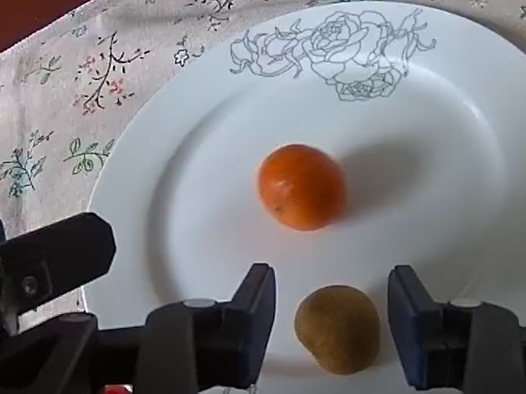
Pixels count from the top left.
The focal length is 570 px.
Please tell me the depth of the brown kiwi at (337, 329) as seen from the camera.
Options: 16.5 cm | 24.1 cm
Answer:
16.5 cm
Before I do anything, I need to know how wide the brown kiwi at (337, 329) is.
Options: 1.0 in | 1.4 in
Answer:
1.0 in
